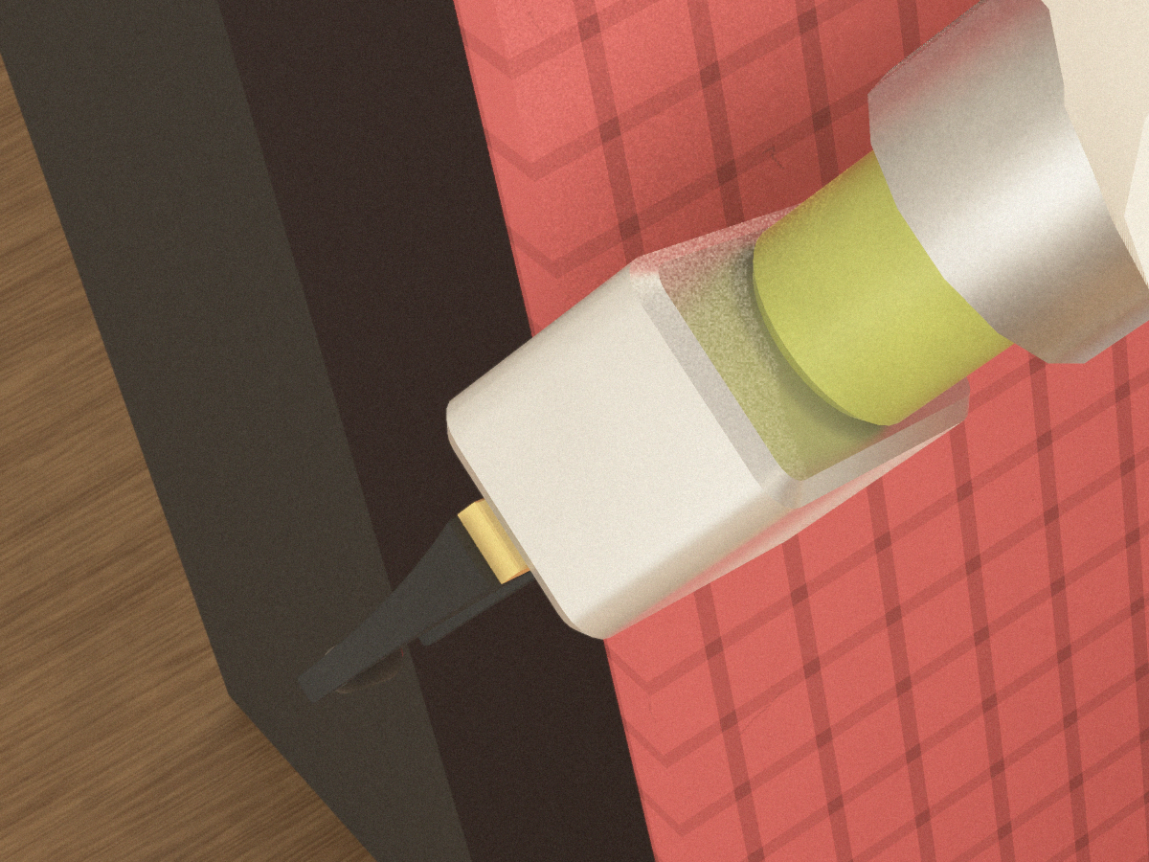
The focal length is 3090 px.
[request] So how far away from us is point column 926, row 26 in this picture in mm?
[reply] 750
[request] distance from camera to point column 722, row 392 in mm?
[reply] 581
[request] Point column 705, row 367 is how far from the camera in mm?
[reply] 581
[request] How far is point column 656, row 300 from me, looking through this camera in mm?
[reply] 583
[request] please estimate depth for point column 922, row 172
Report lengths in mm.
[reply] 569
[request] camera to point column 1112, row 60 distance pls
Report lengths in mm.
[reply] 527
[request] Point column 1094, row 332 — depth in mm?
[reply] 579
